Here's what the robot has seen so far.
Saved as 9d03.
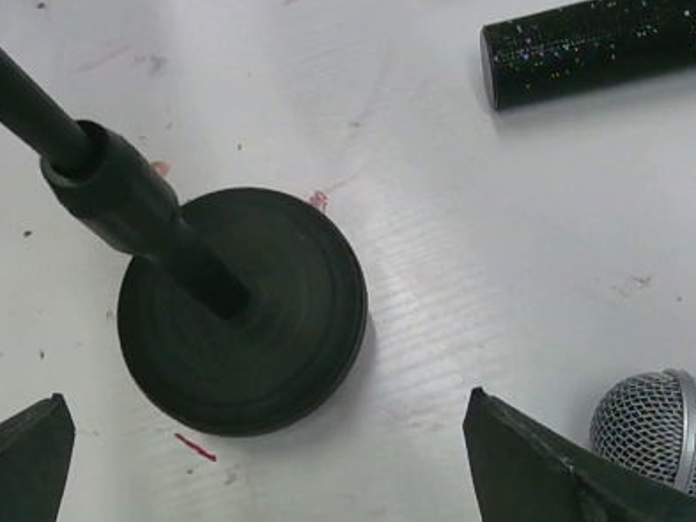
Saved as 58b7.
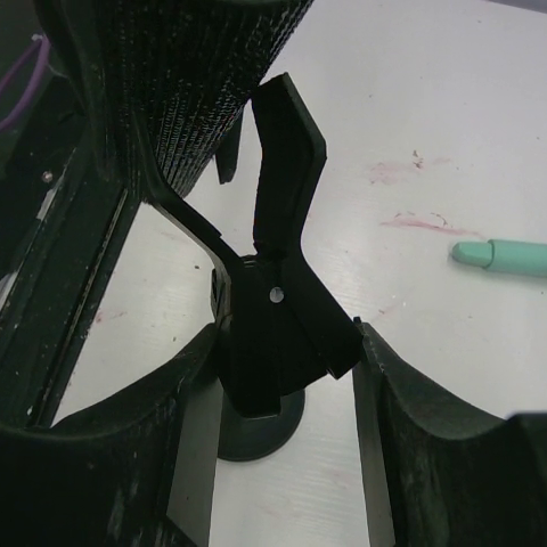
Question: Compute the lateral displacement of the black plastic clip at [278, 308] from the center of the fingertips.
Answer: 0.3 centimetres to the left

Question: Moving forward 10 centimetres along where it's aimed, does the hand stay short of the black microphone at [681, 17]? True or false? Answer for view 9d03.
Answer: true

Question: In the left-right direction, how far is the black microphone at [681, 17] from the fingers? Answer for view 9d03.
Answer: 17.7 centimetres to the right

